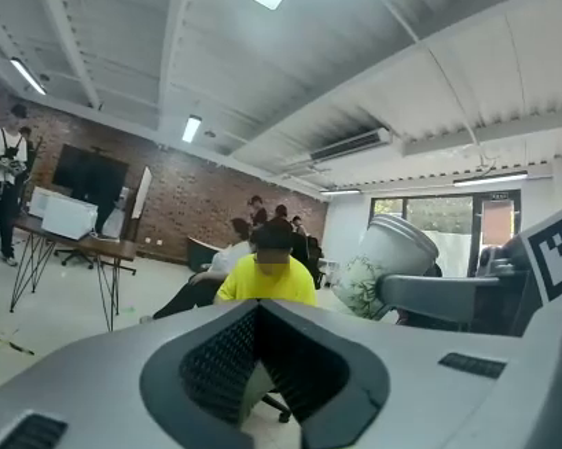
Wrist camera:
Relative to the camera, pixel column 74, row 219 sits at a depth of 1.08 m.
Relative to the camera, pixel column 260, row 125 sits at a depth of 3.28 m.
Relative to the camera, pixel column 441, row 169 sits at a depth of 3.55 m.
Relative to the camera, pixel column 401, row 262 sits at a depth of 0.16 m.
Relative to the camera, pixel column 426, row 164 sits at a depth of 3.51 m.
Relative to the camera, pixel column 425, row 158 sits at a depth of 3.32 m.
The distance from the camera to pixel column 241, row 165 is 4.87 m.
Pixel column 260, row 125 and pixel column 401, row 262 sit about 3.59 m from each other.
